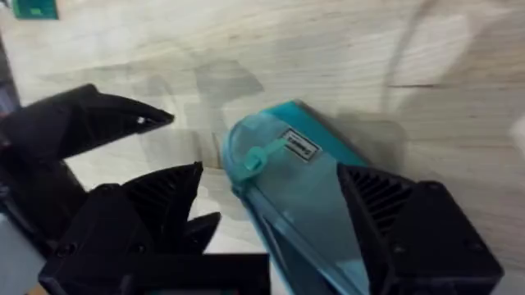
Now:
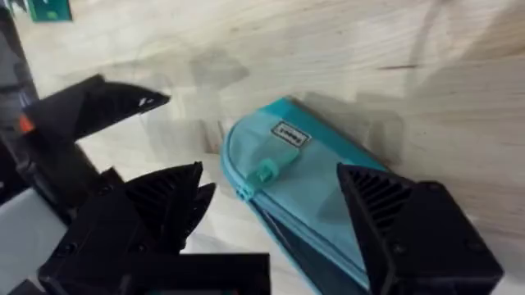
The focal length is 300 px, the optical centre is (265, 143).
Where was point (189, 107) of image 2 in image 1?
[182, 116]
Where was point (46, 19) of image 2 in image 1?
[30, 16]
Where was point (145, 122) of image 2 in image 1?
hidden
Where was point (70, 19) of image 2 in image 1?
[55, 17]
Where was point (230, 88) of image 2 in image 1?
[228, 98]
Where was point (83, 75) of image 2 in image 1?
[70, 78]
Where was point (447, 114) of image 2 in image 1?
[463, 136]
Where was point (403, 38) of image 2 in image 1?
[418, 54]
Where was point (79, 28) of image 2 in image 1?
[65, 27]
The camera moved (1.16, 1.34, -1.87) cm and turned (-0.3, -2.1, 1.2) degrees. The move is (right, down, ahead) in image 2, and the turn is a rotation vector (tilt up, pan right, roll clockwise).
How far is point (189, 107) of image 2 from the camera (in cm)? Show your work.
In image 1: (182, 116)
Lens distortion: small
With the camera's turn undone = (182, 116) rotated by (0.3, 2.1, -1.2) degrees = (193, 116)
Shift in y = 116 - 107 = 9 px, too small to triangulate
Depth by eye ≈ 40.5 cm
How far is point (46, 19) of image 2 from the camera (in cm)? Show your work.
In image 1: (30, 16)
Lens distortion: small
With the camera's turn undone = (30, 16) rotated by (0.3, 2.1, -1.2) degrees = (44, 22)
Shift in y = 22 - 19 = 3 px, too small to triangulate
Depth by eye ≈ 56.2 cm
